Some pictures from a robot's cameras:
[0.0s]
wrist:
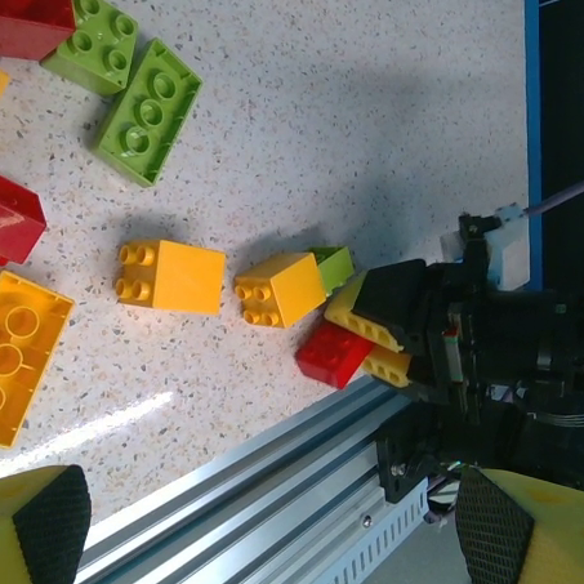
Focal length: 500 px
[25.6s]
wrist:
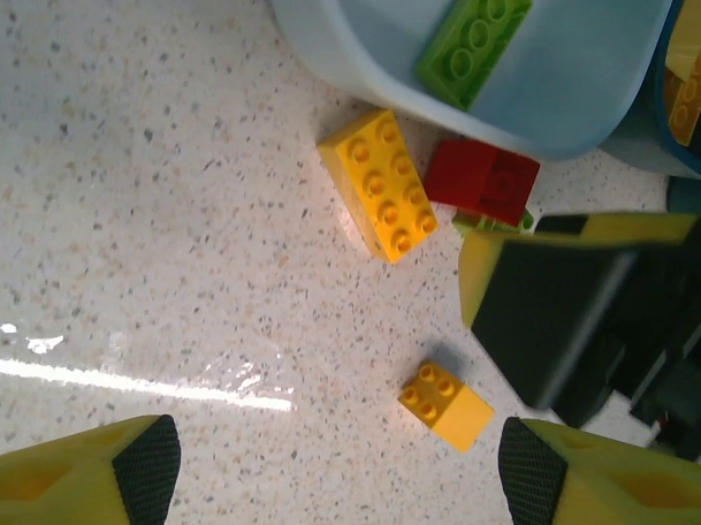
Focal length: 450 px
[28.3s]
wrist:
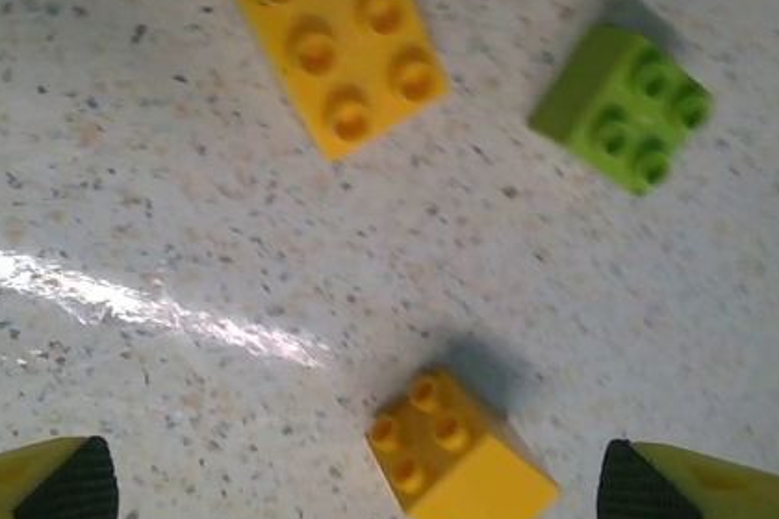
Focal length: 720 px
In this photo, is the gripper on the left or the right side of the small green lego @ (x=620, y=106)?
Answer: Left.
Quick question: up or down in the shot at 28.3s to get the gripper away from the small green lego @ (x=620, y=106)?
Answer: Down.
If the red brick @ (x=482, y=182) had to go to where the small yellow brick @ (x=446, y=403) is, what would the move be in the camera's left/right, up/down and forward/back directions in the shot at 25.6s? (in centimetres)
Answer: Left 0.5 cm, down 11.1 cm, forward 4.6 cm.
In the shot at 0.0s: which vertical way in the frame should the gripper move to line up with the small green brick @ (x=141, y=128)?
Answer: Up.
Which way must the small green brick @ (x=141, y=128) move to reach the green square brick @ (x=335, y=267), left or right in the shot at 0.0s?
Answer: Right.
